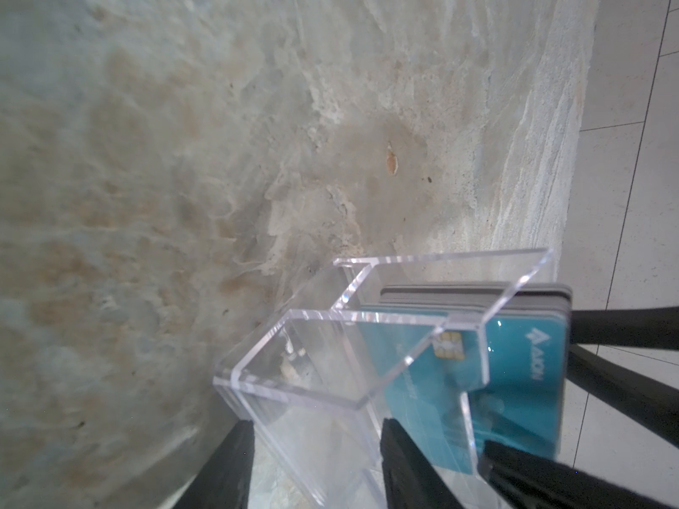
Looking through the camera, pixel (127, 441) is about 3 inches away.
Pixel (370, 68) and pixel (196, 117) sit about 3 inches from each other.
The distance from the camera to pixel (486, 249) is 8 inches.
Looking at pixel (60, 369) and pixel (370, 68), the one further back is pixel (370, 68).
A straight line from pixel (60, 369) to pixel (486, 249) would be 9 inches long.
Measured from the camera, pixel (147, 395) is 3 inches away.
Seen from the camera, pixel (199, 303) lies at a depth of 3 inches.
